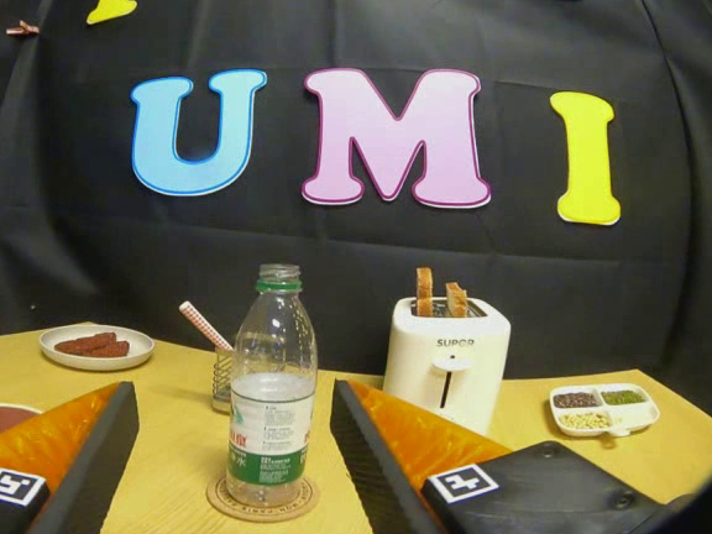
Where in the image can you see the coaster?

(266,513)

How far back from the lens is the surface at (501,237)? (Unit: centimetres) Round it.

roughly 73 cm

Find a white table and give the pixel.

no white table visible

